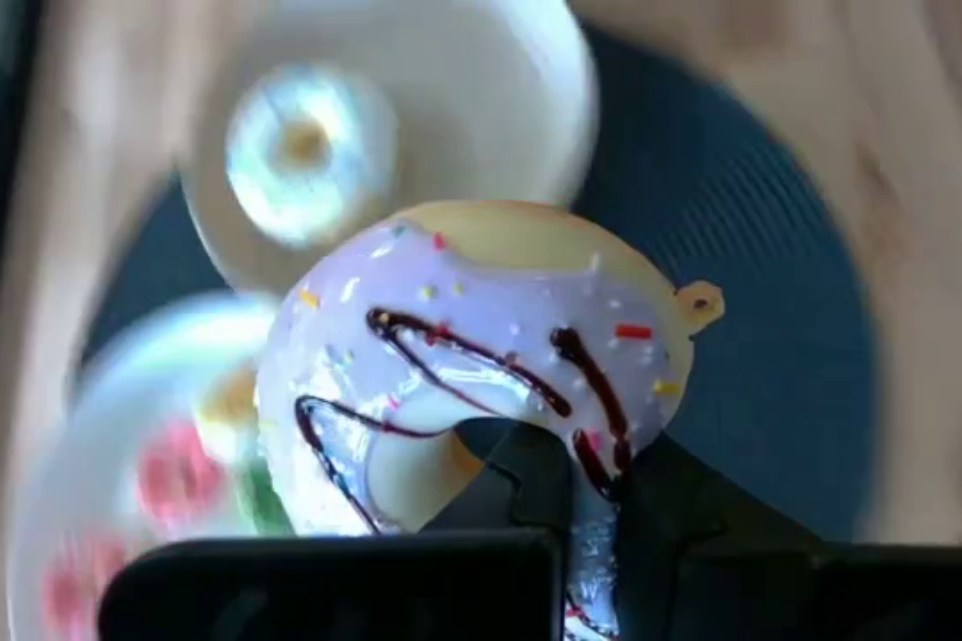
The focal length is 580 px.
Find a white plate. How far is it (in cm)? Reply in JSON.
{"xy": [152, 373], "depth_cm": 27.6}
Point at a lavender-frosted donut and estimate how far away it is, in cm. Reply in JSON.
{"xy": [485, 310], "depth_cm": 8.8}
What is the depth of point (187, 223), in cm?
31.2
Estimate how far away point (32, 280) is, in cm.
33.0
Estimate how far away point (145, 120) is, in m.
0.339
